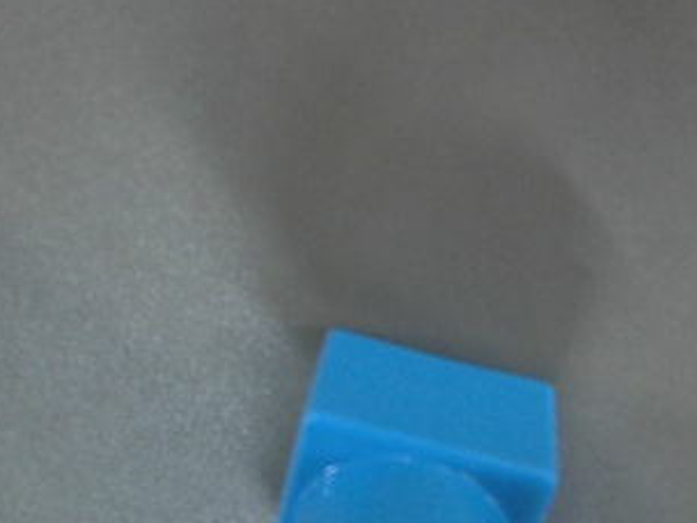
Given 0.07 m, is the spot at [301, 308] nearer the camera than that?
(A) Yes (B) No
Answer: B
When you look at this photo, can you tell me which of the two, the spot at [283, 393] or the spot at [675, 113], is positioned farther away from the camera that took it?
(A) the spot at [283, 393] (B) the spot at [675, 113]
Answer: A
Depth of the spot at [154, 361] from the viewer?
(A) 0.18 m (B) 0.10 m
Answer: A
